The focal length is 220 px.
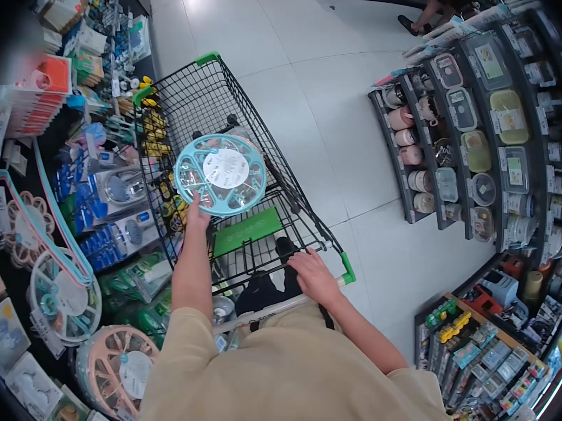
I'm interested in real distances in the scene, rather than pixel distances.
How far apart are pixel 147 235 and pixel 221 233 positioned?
312 mm

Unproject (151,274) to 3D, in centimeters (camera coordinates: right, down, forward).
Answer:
(-52.1, 25.5, 72.6)

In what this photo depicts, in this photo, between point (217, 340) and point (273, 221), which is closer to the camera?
point (273, 221)

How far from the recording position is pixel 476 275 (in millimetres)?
1791

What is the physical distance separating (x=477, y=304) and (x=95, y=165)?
317.4 cm

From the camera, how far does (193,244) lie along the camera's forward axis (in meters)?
0.514

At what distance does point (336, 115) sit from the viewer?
4.461 feet

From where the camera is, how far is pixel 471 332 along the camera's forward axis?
44.10 inches

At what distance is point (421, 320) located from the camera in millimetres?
1623

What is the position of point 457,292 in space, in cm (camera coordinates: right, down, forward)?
(210.3, 96.1, 178.2)

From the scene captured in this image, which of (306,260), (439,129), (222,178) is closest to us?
(306,260)

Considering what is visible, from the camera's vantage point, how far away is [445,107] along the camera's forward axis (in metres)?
0.746

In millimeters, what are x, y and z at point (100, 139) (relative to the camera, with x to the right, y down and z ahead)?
(-810, -325, 669)

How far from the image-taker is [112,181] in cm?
61.1

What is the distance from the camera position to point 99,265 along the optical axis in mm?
593

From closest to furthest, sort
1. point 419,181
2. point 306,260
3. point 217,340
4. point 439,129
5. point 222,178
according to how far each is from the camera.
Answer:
1. point 306,260
2. point 222,178
3. point 217,340
4. point 439,129
5. point 419,181

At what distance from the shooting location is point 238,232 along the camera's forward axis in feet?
2.600

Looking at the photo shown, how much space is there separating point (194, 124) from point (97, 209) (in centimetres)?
57.0

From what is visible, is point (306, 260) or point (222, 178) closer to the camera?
point (306, 260)

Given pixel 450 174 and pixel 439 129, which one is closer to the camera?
pixel 450 174

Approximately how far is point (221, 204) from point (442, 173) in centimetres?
119.4

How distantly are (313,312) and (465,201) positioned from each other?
0.978 meters

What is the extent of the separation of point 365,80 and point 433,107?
616 mm
